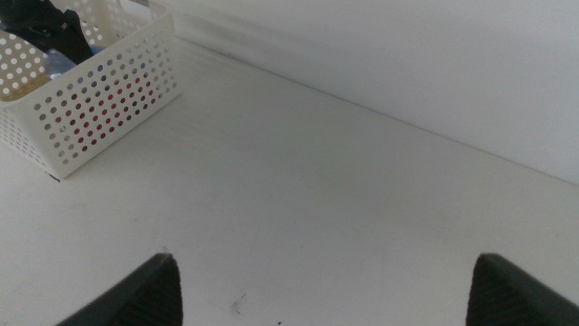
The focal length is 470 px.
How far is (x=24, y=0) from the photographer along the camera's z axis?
0.552m

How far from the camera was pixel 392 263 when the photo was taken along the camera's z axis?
1.806 ft

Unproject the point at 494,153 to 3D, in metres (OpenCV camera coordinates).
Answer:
(0.289, -0.014, 0.667)

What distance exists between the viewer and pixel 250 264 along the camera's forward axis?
0.554 metres

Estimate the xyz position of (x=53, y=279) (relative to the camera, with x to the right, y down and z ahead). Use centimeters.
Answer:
(-26.8, 13.2, 54.9)

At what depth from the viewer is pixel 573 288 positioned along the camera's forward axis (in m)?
0.517

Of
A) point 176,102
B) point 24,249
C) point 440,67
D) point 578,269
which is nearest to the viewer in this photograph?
point 578,269

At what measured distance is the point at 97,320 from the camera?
0.084 m

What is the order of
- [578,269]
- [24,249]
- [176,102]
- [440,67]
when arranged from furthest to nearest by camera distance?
[176,102] > [440,67] > [24,249] > [578,269]

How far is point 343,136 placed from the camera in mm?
698

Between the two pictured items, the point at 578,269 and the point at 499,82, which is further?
the point at 499,82

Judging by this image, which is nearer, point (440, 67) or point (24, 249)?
point (24, 249)

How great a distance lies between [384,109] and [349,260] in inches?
10.88

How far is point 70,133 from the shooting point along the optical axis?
61.5 cm

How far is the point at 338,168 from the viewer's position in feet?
2.146

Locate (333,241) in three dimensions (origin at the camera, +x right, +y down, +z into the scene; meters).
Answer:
(0.053, 0.095, 0.573)

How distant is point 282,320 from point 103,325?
44.7 cm

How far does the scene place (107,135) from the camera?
676 millimetres

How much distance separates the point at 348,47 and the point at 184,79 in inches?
11.25

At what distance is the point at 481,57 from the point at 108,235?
0.508 meters

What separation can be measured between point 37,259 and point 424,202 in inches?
18.74

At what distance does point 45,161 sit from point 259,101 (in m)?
0.313
